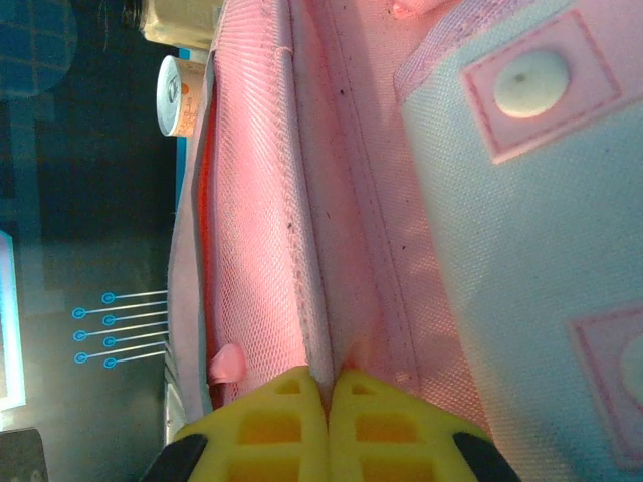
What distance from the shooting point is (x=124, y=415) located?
655mm

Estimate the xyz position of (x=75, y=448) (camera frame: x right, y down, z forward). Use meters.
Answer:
(-0.393, 0.324, 0.619)

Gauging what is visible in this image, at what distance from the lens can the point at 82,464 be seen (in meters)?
0.632

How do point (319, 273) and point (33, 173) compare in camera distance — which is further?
point (33, 173)

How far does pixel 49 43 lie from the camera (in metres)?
0.476

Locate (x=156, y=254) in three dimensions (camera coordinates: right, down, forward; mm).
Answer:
(-264, 15, 621)

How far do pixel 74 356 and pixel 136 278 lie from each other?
144 millimetres

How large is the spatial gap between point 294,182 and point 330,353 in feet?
0.147

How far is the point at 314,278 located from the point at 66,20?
1.878ft

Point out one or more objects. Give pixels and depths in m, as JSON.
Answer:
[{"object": "pink fabric", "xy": [311, 251], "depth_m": 0.098}]

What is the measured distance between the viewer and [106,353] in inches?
24.12

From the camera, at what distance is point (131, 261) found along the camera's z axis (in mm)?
600

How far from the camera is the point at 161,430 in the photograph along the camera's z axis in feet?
2.313

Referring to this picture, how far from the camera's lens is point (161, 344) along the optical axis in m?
0.664

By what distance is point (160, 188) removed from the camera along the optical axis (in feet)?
1.962

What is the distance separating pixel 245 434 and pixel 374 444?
0.022 m

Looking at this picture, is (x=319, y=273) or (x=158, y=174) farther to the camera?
(x=158, y=174)

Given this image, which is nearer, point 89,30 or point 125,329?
point 89,30
